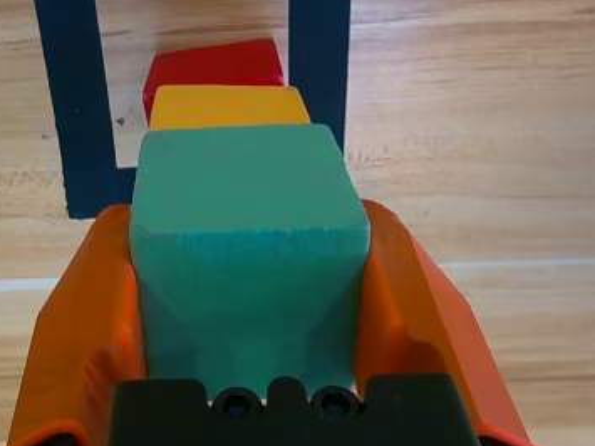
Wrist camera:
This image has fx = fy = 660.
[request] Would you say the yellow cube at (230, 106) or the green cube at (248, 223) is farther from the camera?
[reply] That's the yellow cube.
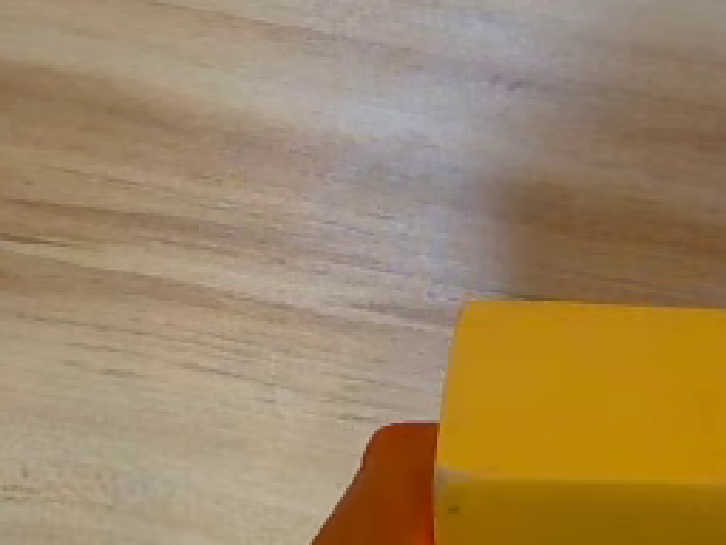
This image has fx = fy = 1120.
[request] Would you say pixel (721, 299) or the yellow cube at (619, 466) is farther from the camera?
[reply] That's pixel (721, 299).
